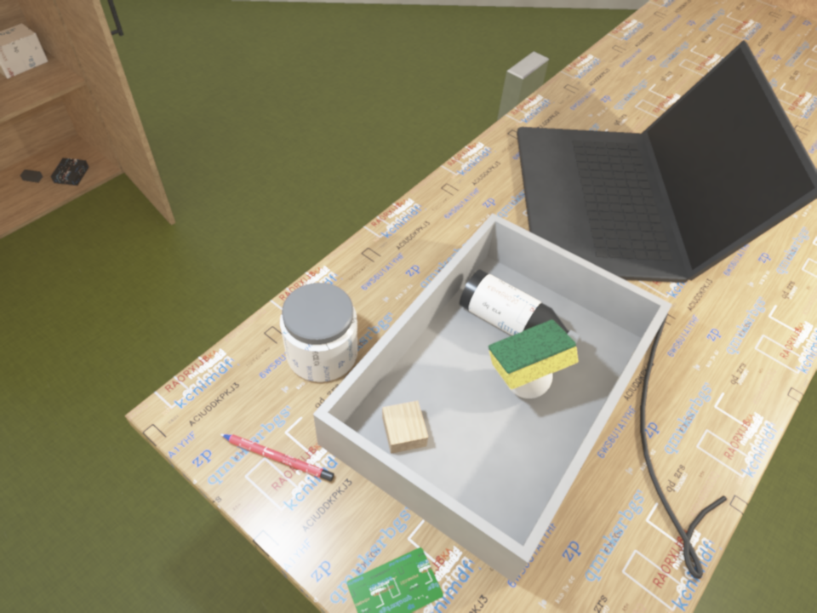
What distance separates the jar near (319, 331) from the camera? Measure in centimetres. 71.4
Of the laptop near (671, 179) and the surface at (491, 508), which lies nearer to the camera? surface at (491, 508)
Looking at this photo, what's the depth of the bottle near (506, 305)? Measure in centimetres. 80.2
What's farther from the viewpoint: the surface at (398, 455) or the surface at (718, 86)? surface at (718, 86)
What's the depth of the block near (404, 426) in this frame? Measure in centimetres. 72.3
